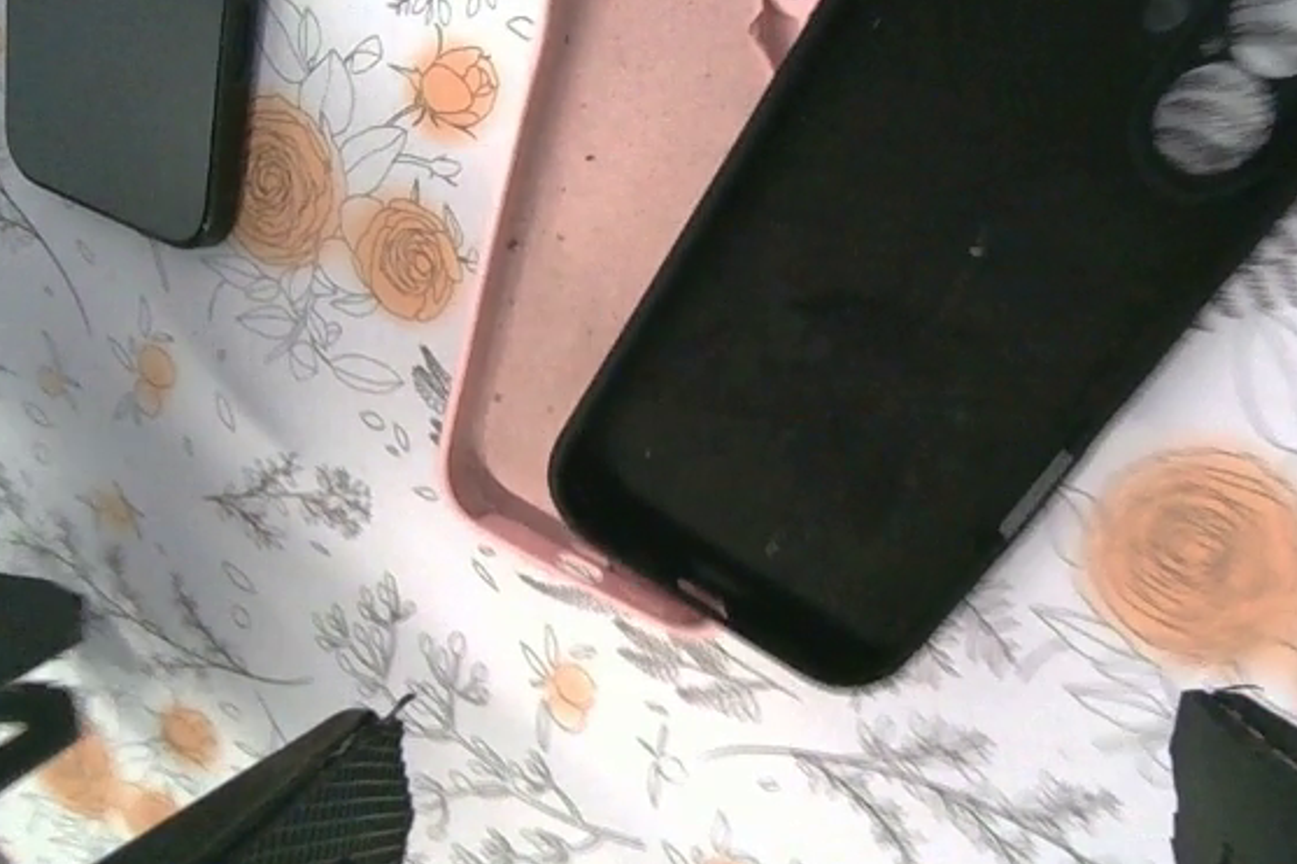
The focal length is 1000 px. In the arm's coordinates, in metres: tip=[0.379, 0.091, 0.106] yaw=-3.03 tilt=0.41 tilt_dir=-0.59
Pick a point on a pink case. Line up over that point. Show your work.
Pink case: pixel (625, 143)
Spot straight below the gripper: (961, 508)
Error right in the image ≈ -0.067 m
Error up in the image ≈ 0.067 m
Image right, in the arm's axes = (cos(yaw), sin(yaw)) = (cos(-3.03), sin(-3.03)) = (-0.994, -0.111)
Image up, in the arm's axes = (-sin(yaw), cos(yaw)) = (0.111, -0.994)
Move = error right × image right + error up × image up = -0.067 × (-0.994, -0.111) + 0.067 × (0.111, -0.994) = (0.074, -0.059) m
Target = tip + move = (0.379, 0.091) + (0.074, -0.059) = (0.453, 0.032) m
Length of the move = √(0.074² + (-0.059)²) = 0.095 m
Lined up to begin with (within 0.02 m)? 0.095 ≥ 0.02, so no
